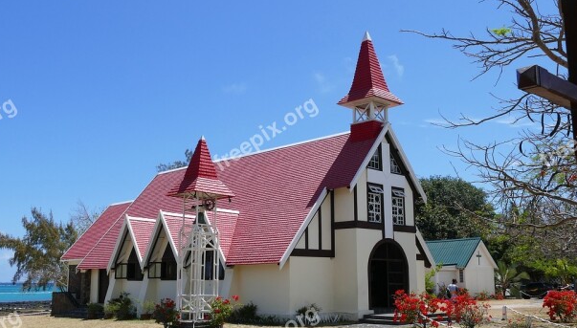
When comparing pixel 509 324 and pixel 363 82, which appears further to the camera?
pixel 363 82

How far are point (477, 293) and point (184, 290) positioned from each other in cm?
2413

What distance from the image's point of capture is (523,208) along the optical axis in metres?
9.86

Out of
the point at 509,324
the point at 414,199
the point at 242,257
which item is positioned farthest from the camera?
the point at 414,199

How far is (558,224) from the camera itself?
29.2 feet

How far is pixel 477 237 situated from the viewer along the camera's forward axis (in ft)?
145

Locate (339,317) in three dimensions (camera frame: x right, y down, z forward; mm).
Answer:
(1945, 5915, 23068)

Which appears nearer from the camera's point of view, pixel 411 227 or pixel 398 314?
pixel 398 314

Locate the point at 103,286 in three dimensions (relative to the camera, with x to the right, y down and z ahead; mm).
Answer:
(-8894, 5902, 29018)

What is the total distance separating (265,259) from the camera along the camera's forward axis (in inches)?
862

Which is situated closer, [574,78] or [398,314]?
[574,78]

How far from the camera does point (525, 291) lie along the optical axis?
45.8m

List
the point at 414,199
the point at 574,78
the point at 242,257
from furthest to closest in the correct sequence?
the point at 414,199
the point at 242,257
the point at 574,78

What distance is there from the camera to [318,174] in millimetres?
24866

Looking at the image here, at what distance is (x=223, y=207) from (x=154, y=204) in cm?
599

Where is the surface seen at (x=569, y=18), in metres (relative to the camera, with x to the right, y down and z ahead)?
(2.80, -1.44, 5.98)

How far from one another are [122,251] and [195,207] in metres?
8.07

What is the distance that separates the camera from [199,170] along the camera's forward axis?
2066 cm

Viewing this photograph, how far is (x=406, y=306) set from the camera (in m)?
19.2

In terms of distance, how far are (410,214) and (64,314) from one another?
57.7 feet

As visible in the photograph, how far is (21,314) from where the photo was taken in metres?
33.4

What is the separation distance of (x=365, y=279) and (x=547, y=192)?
585 inches

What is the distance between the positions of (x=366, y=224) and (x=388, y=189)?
2109 mm
